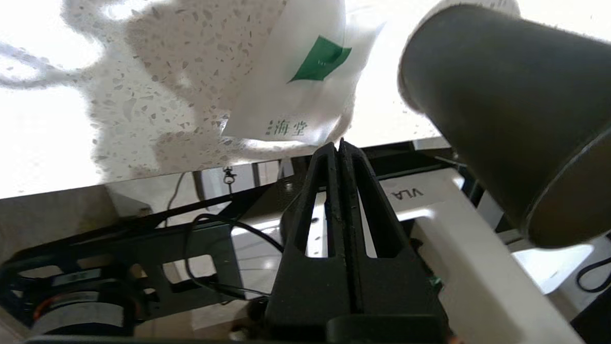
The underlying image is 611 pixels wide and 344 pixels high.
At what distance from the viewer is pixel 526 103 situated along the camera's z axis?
0.387 feet

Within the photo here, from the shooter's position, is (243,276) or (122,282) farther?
(243,276)

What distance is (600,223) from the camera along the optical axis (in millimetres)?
141

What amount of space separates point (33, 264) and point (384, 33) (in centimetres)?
37.0

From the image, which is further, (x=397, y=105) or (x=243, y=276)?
(x=243, y=276)

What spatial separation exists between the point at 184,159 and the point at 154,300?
0.913 feet

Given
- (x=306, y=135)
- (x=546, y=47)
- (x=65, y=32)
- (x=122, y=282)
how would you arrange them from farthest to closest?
1. (x=122, y=282)
2. (x=306, y=135)
3. (x=65, y=32)
4. (x=546, y=47)

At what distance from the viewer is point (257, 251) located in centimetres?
37.4

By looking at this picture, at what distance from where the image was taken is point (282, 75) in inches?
6.45

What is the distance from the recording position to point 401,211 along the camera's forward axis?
1.173 feet

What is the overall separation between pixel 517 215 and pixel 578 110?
0.138ft

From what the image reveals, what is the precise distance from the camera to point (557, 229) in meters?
0.141

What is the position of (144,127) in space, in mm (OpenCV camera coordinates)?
(-87, -24, 180)

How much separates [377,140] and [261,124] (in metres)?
0.090

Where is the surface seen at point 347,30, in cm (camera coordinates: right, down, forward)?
(2.1, -7.0, 16.4)

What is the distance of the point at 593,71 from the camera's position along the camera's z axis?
10.6 cm

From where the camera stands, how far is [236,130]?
17.6cm

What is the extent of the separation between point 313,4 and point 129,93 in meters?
0.100

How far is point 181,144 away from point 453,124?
145 millimetres

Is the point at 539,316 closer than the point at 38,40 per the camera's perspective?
No

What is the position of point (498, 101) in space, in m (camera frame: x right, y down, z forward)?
(0.075, -0.028, 0.128)

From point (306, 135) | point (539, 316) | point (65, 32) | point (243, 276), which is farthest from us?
point (243, 276)

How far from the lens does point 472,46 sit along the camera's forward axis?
148 millimetres
